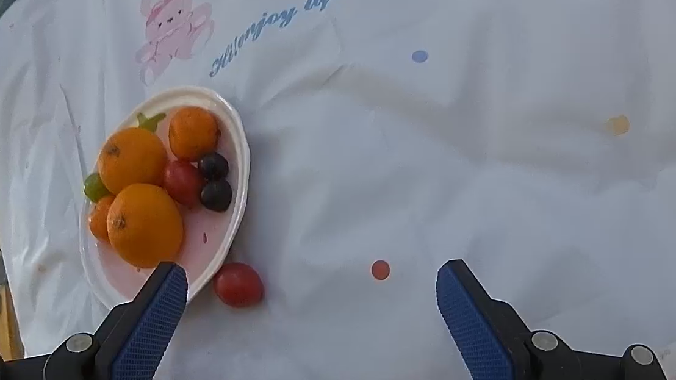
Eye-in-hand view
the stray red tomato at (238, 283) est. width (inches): 1.3
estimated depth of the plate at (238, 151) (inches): 10.3
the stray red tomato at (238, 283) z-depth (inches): 8.9
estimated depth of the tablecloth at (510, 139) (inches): 7.4
